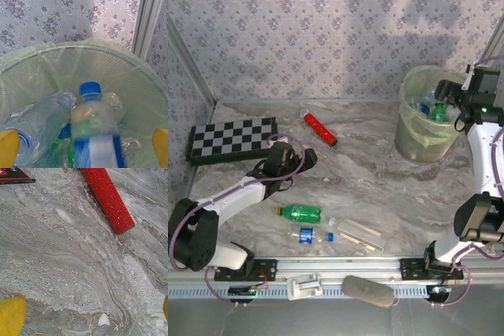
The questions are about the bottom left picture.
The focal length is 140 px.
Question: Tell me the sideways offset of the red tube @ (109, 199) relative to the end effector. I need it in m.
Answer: 0.029 m right.

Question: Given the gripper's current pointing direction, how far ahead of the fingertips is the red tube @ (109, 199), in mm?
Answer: About 193 mm.

